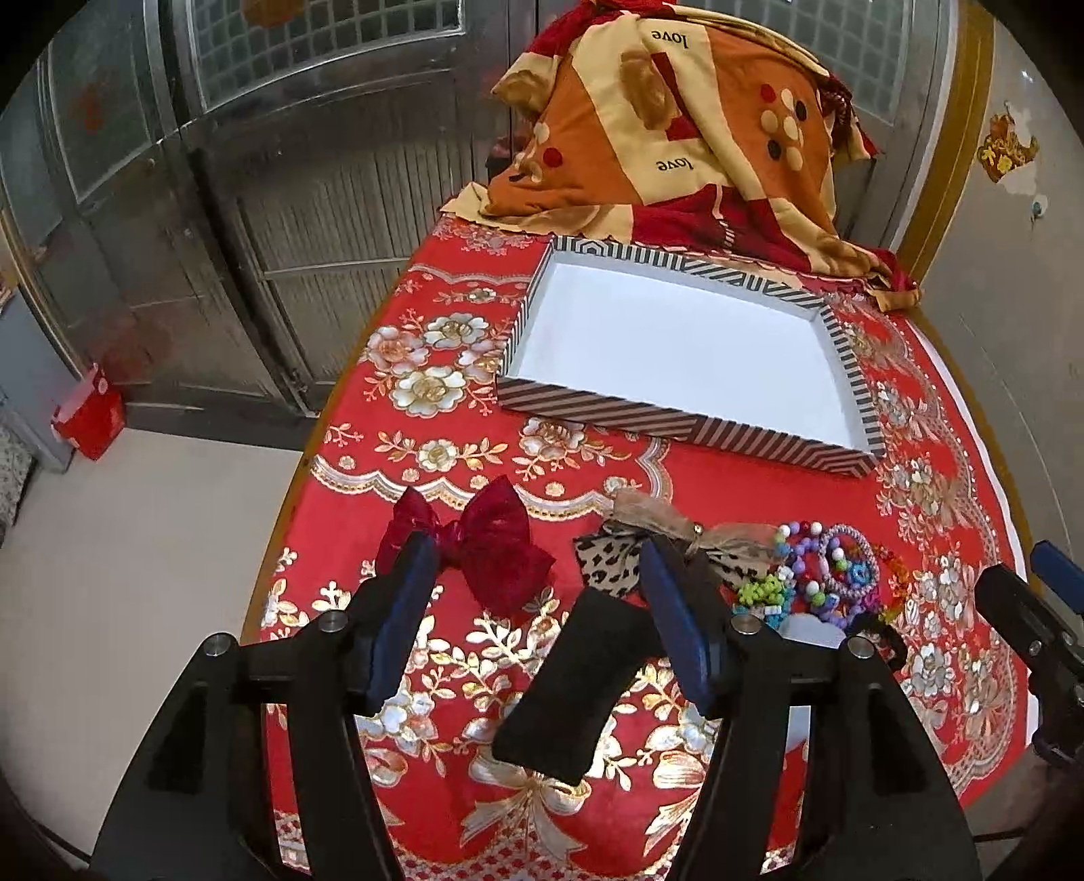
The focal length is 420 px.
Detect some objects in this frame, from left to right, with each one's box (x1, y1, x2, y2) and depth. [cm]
- dark red hair bow: [375, 476, 554, 617]; 23.1 cm
- black cloth pouch: [493, 587, 665, 786]; 17.3 cm
- striped white box: [496, 237, 885, 476]; 26.2 cm
- leopard print hair bow: [574, 490, 779, 598]; 25.0 cm
- colorful bead bracelet: [732, 567, 795, 630]; 22.0 cm
- colorful bead bracelet: [776, 521, 827, 612]; 23.0 cm
- colorful bead bracelet: [818, 524, 880, 603]; 22.6 cm

